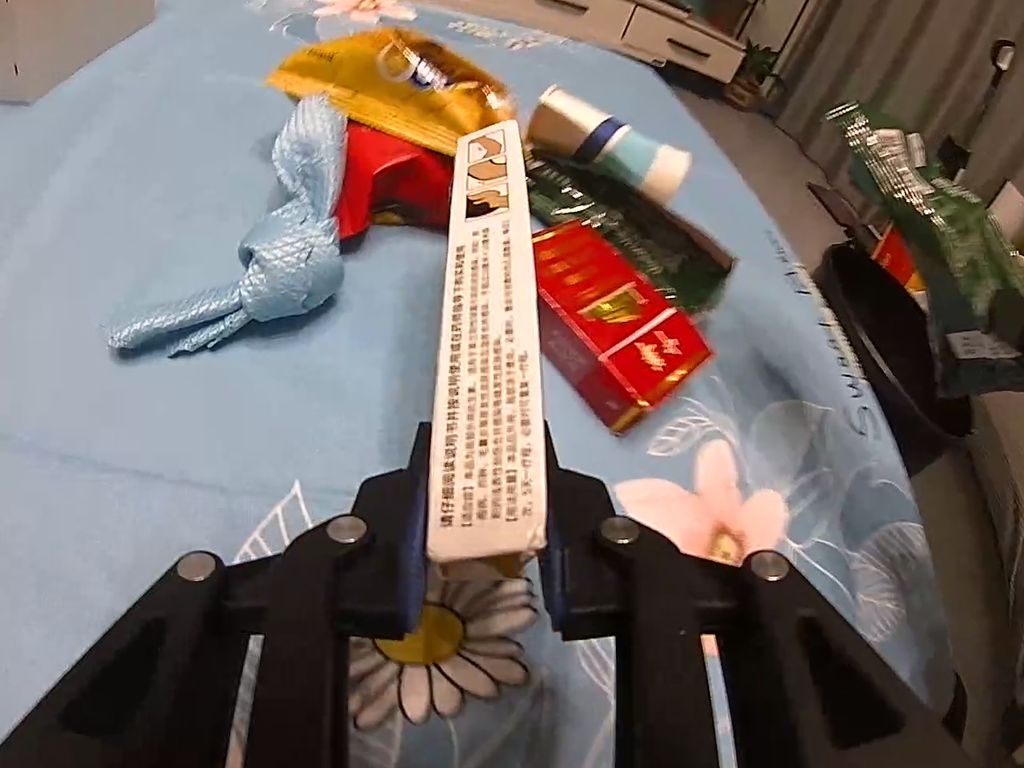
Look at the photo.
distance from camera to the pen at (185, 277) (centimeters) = no pen visible
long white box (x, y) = (492, 344)
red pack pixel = (613, 328)
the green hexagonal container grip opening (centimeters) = not visible
